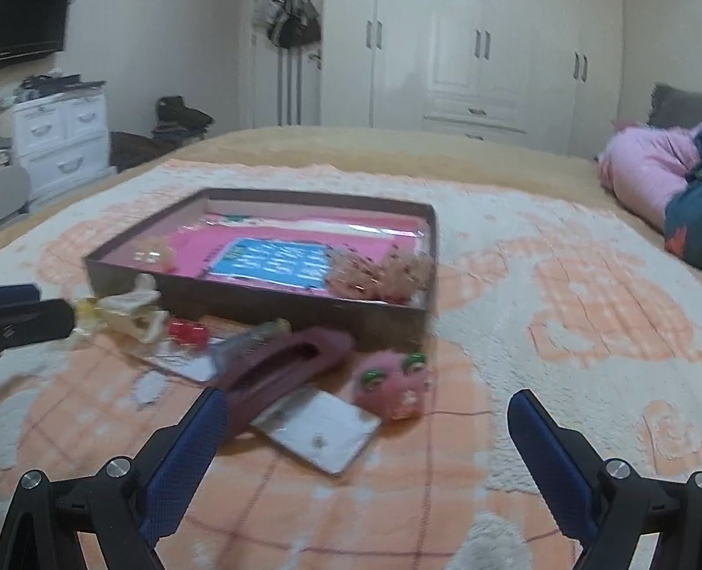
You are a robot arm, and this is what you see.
Find the depth of the spot at pixel (398,434). Reply in plain English.
Somewhere near 0.171 meters.
ok so the spot at pixel (234,275) and the spot at pixel (401,93), which one is further away from the camera in this shot
Reply in plain English.
The spot at pixel (401,93) is deeper.
In this image, is the spot at pixel (253,42) over 6 meters away from the camera?
No
Need depth of the spot at pixel (233,385) from the camera. Reply in plain English.
Somewhere near 0.171 meters.
